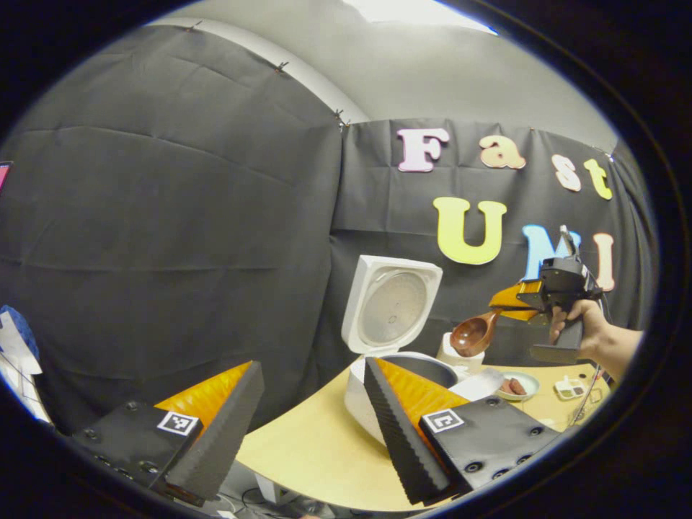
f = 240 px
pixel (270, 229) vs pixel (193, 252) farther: pixel (270, 229)
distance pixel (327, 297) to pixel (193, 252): 75.9cm
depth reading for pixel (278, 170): 88.5cm
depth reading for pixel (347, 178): 129.6cm
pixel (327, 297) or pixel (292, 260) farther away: pixel (327, 297)
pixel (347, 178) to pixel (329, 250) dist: 50.5cm
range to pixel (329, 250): 125.3cm
